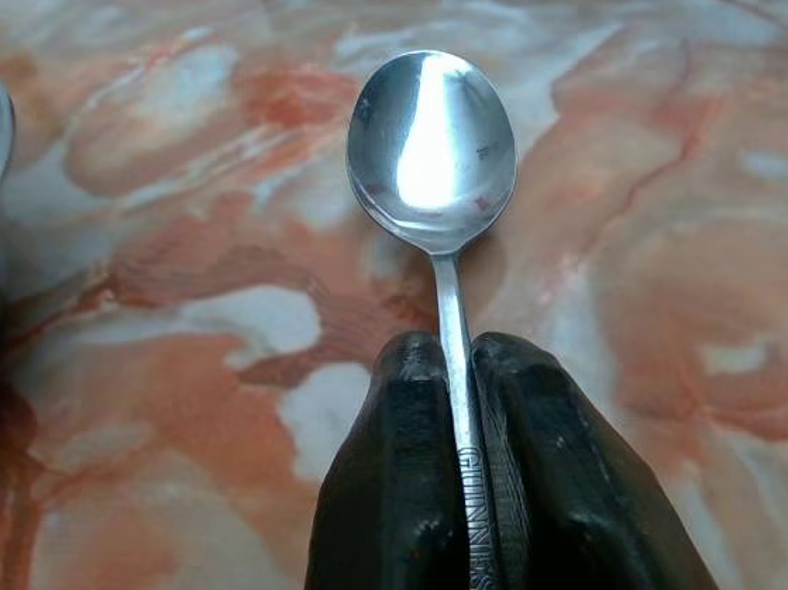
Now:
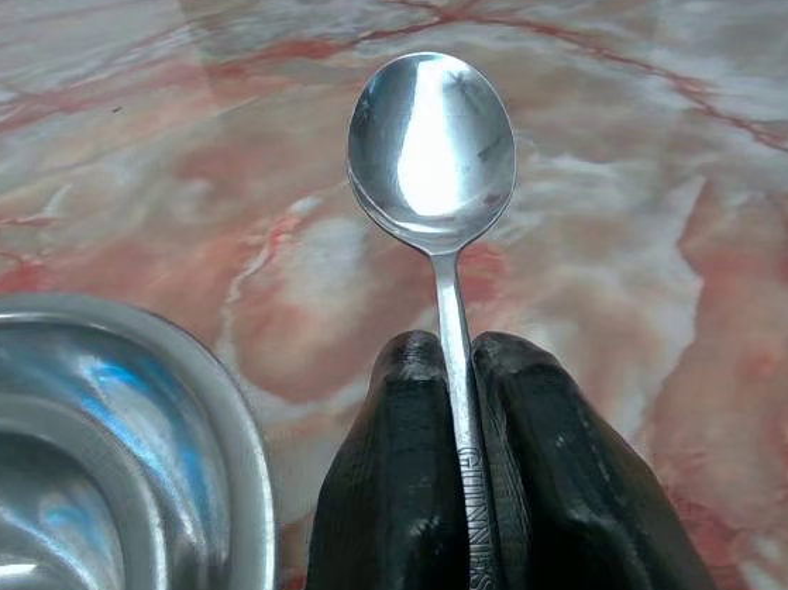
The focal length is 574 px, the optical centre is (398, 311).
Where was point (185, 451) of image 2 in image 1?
out of view
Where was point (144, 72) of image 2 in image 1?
out of view
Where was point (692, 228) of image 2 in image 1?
[578, 70]
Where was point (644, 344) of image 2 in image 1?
hidden
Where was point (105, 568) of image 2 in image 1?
out of view
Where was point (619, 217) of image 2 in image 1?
[505, 56]
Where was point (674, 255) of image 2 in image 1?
[542, 93]
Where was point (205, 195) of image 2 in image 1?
[112, 20]
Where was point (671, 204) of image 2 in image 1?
[568, 47]
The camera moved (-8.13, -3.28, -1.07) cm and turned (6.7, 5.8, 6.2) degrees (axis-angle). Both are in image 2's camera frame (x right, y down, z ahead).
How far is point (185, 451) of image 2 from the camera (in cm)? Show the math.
In image 1: out of view, so can't triangulate
Estimated depth ≈ 12.3 cm
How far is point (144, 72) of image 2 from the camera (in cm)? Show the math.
In image 1: out of view, so can't triangulate
Estimated depth ≈ 42.1 cm
